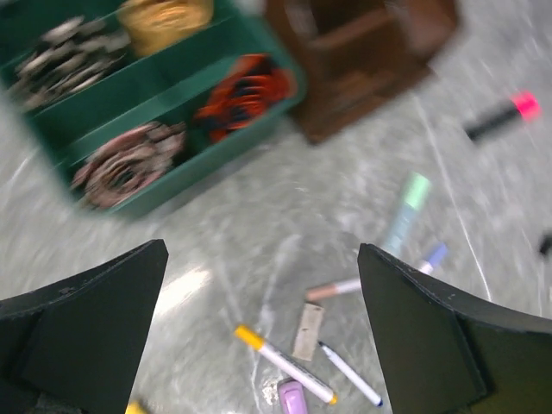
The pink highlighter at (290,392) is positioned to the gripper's right.
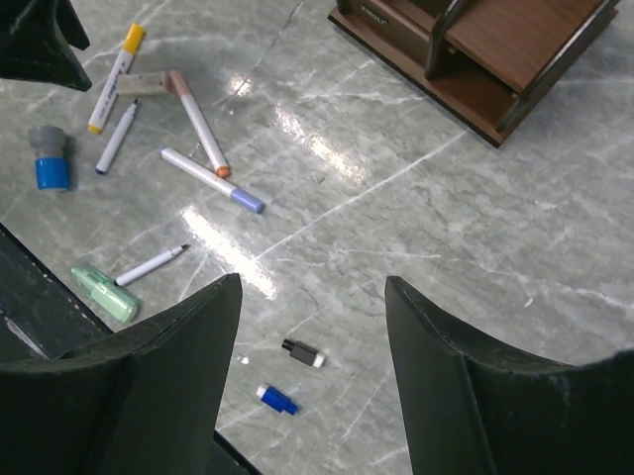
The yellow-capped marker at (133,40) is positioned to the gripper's left.
